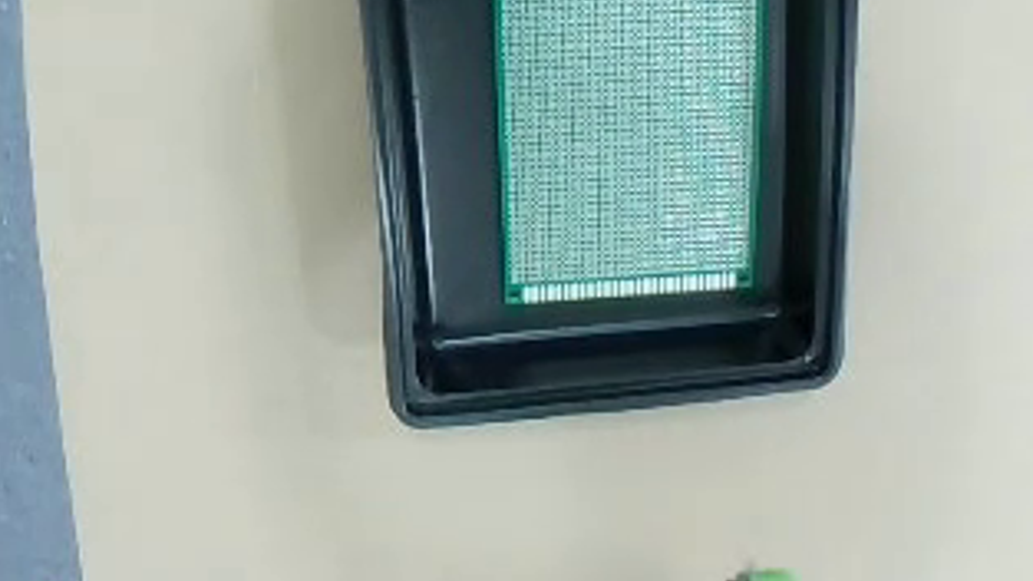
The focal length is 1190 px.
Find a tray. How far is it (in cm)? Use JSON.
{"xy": [381, 97], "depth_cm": 31.2}
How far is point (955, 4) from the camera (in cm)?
33.7
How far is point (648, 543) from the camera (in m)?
0.414
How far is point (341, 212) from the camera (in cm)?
36.4
